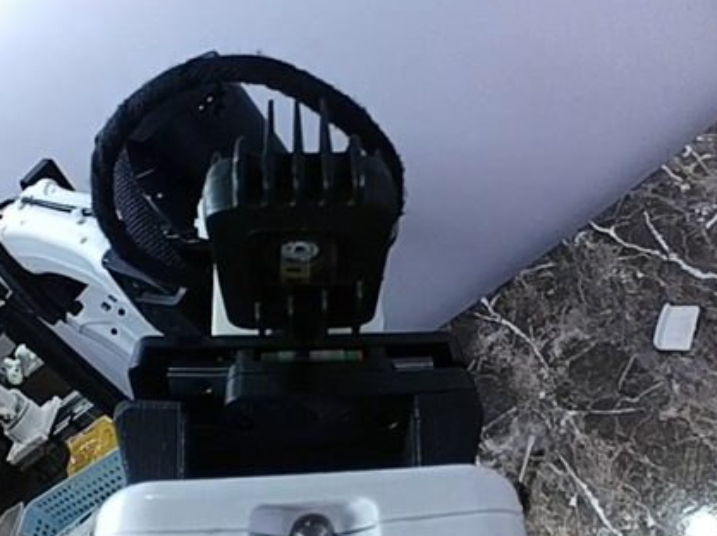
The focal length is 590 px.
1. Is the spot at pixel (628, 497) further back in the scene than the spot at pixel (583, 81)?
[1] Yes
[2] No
2
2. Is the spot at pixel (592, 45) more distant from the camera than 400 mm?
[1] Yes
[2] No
1
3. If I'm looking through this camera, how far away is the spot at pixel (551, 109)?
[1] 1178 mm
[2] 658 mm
2
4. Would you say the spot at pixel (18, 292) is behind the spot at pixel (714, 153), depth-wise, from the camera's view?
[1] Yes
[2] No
2
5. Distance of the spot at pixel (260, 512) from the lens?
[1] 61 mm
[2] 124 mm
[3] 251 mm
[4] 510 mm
1
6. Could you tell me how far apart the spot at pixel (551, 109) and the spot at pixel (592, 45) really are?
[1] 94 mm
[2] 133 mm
1
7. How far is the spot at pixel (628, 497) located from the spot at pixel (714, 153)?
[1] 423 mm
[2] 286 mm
1
